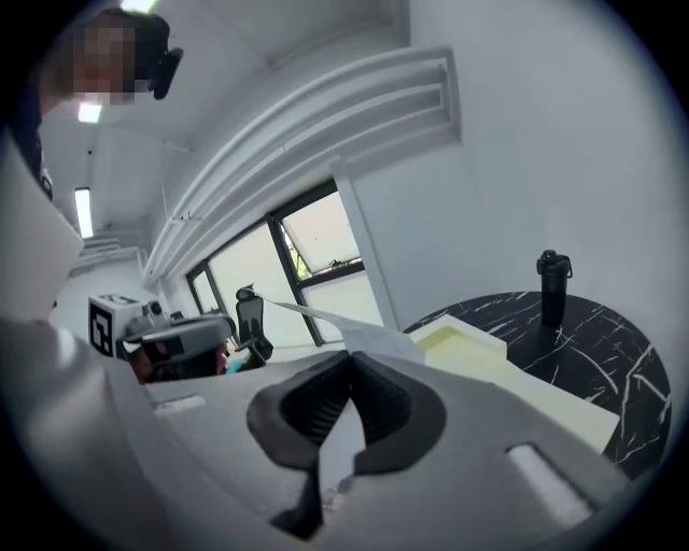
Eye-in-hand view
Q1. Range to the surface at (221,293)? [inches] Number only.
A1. 96.9

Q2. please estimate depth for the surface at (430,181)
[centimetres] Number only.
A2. 109.4

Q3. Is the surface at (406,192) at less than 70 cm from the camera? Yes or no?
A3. No.

